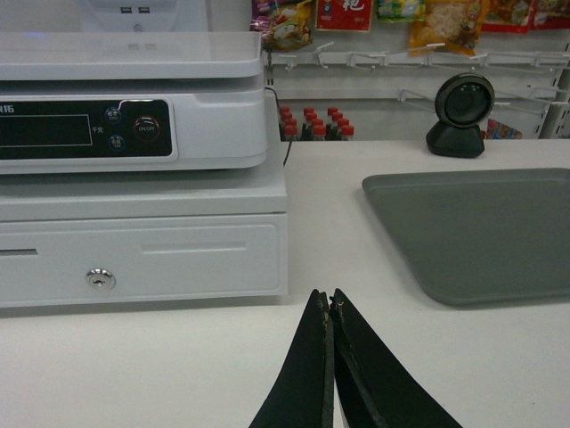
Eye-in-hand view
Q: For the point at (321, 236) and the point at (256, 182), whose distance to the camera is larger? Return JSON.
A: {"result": "point at (321, 236)"}
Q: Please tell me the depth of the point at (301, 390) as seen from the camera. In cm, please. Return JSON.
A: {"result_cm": 6.6}
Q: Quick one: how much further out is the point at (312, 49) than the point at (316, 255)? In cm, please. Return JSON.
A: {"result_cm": 64.0}
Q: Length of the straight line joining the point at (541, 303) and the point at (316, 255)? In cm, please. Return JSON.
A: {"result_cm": 20.9}
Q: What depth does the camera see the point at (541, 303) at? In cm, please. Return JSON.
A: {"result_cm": 31.9}
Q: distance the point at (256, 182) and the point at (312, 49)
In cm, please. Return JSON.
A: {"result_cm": 87.5}
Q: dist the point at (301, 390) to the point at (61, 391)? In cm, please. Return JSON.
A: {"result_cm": 25.4}
